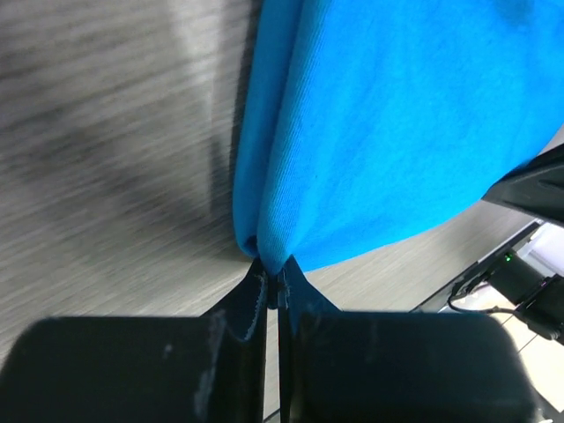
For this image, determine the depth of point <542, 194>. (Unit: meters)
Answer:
0.238 m
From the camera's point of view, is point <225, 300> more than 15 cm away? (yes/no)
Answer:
No
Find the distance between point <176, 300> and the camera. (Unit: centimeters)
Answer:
13.6 cm
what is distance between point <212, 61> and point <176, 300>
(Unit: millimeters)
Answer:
93 mm
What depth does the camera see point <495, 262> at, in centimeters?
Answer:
53.6 cm
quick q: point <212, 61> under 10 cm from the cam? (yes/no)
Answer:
Yes
